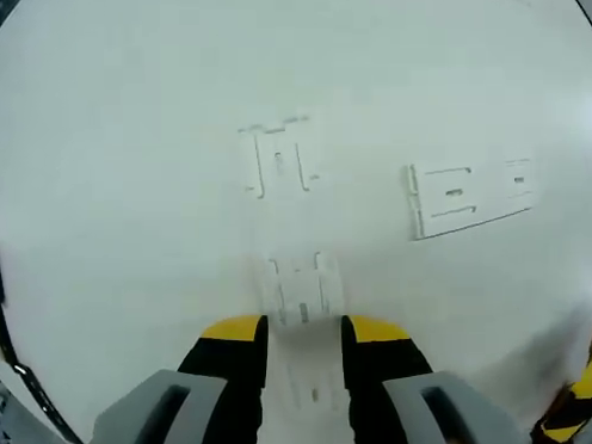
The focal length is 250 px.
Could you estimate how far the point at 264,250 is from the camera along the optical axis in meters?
0.156

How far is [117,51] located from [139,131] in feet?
0.329

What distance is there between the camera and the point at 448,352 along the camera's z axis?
15.2cm

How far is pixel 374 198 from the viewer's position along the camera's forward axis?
15.1 cm

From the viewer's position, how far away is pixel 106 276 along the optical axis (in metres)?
0.164

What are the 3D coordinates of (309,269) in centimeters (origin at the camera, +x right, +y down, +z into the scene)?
(0.8, 2.9, 15.6)

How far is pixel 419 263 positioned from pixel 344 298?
5.6cm

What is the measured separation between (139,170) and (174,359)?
5.84 inches

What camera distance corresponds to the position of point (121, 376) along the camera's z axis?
0.566 feet

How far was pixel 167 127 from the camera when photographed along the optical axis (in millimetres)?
148

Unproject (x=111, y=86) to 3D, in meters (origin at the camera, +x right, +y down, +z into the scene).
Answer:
(-0.158, -0.113, 0.149)

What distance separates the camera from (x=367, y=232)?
6.00 inches

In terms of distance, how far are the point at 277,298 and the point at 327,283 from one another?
0.034 meters

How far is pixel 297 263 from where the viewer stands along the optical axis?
156mm

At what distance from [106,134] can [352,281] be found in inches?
8.50

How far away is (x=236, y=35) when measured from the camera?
141 millimetres

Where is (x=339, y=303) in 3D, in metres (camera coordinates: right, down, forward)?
(0.028, 0.053, 0.156)

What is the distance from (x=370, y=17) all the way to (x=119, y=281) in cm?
27.8
